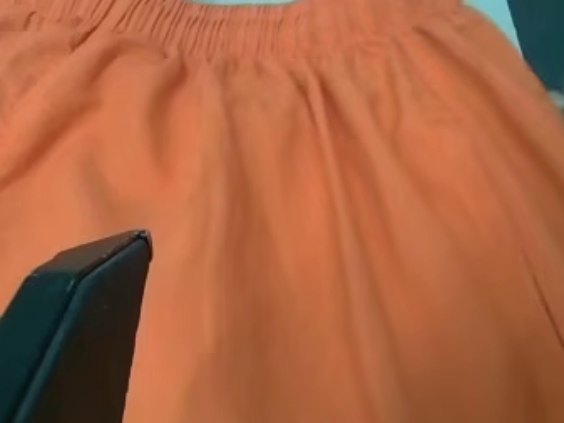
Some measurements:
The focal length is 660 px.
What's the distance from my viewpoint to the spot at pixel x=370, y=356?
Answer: The depth is 16.8 centimeters.
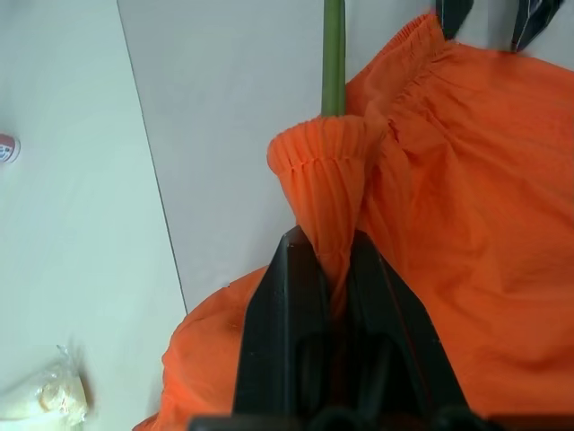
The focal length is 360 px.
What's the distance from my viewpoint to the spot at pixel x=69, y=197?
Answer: The depth is 41.3 centimeters.
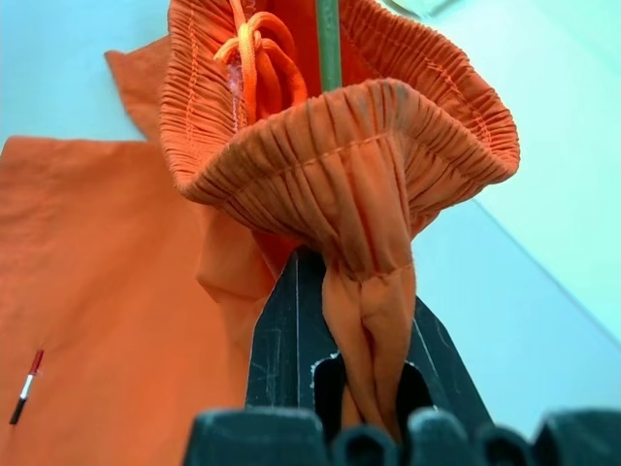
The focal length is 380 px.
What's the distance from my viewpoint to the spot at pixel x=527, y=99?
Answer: The depth is 46.5 centimeters.
